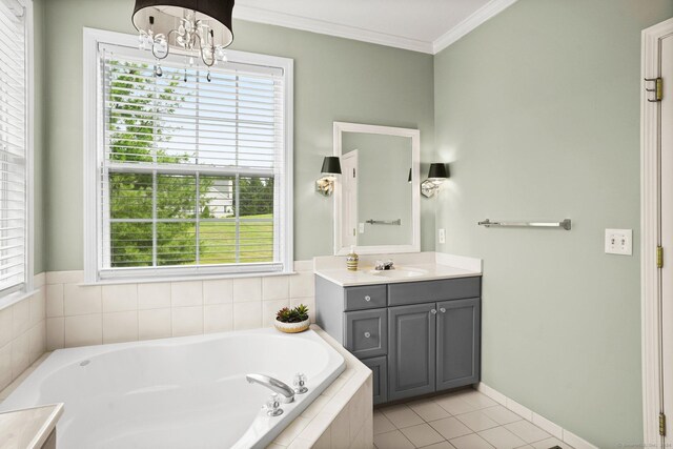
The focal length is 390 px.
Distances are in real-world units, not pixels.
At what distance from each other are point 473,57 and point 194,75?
76.8 inches

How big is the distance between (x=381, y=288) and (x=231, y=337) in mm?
992

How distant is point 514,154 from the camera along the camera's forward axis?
97.4 inches

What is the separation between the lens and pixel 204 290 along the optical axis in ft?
8.58

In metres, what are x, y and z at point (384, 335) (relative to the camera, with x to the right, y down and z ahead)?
(0.30, 0.70, 2.49)

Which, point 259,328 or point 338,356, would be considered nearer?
point 338,356

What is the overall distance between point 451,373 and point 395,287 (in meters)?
0.76

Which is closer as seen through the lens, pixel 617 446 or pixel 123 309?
pixel 617 446

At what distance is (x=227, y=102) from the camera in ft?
8.91

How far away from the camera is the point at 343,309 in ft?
7.89

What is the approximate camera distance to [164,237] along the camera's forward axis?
2.56 m

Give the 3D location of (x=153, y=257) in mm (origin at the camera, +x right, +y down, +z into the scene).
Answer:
(-1181, 210, 2539)

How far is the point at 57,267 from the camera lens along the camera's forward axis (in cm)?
233

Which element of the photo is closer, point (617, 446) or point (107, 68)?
point (617, 446)

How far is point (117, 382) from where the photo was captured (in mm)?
2201

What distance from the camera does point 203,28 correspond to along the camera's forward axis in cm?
154

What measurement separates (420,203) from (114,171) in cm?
219

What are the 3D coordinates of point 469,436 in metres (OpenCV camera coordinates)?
(0.75, 1.20, 2.24)

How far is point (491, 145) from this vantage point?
8.73 feet

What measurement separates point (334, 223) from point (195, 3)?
1.85 meters

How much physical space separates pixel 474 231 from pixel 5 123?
2770 mm
